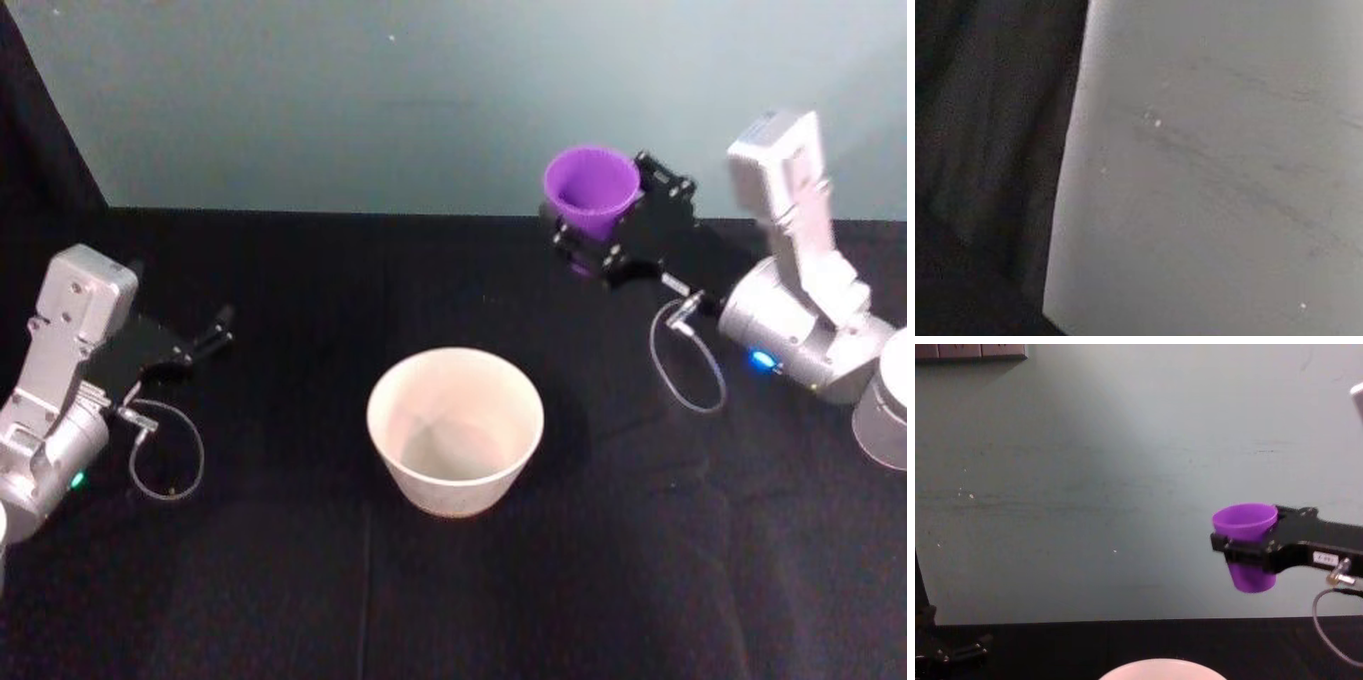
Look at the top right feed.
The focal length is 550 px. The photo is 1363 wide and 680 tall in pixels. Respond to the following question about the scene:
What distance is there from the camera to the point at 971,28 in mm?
868

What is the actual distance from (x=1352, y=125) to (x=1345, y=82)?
53 millimetres

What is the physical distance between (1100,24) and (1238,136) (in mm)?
337

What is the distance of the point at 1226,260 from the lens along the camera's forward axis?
2.530ft

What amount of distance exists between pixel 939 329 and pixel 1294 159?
1.529 feet

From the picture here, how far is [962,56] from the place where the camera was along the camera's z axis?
878 mm

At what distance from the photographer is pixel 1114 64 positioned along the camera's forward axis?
92.3 centimetres

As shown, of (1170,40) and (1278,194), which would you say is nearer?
(1278,194)

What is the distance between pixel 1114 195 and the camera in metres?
0.924

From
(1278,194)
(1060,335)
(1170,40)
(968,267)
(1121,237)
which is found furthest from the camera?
(1121,237)

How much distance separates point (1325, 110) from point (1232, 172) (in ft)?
0.506

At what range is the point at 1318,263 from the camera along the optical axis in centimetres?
67.9

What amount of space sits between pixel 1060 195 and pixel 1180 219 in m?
0.280

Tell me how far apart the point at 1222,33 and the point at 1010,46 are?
0.345 metres

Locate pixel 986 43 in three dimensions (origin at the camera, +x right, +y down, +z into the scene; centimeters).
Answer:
(-24.1, -19.6, 88.6)

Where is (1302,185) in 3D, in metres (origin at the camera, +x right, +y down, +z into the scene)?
(0.210, 0.023, 0.693)

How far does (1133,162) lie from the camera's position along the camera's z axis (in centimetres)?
89.1

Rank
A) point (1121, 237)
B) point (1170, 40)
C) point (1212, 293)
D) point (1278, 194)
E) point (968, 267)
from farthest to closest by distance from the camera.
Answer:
point (1121, 237) → point (1170, 40) → point (1212, 293) → point (1278, 194) → point (968, 267)

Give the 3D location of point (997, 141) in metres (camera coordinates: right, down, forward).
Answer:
(-0.238, -0.043, 0.932)

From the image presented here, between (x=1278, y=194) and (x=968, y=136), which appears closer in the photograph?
(x=1278, y=194)

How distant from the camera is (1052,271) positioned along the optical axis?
1044 millimetres

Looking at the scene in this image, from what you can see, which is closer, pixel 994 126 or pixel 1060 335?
pixel 1060 335

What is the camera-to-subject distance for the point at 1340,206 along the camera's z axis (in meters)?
0.661
